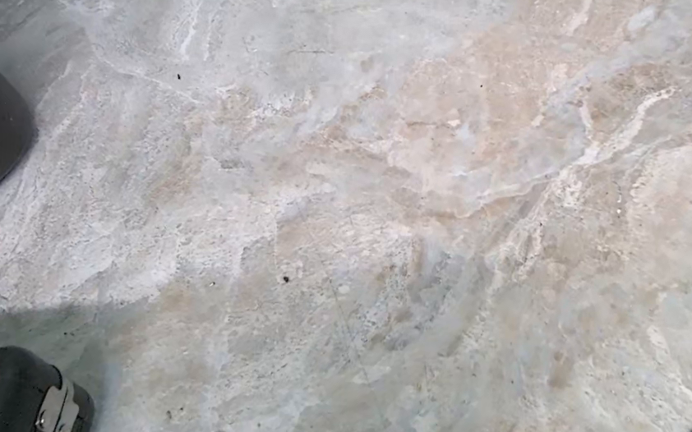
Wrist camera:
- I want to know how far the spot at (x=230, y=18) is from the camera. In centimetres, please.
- around 44.0 centimetres
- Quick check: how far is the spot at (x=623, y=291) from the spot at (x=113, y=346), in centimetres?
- around 25.7 centimetres
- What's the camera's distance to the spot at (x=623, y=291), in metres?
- around 0.271 metres
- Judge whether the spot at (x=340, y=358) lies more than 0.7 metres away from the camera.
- no
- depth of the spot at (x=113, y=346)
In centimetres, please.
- around 31.0 centimetres
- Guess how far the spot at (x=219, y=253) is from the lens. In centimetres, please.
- around 32.8 centimetres
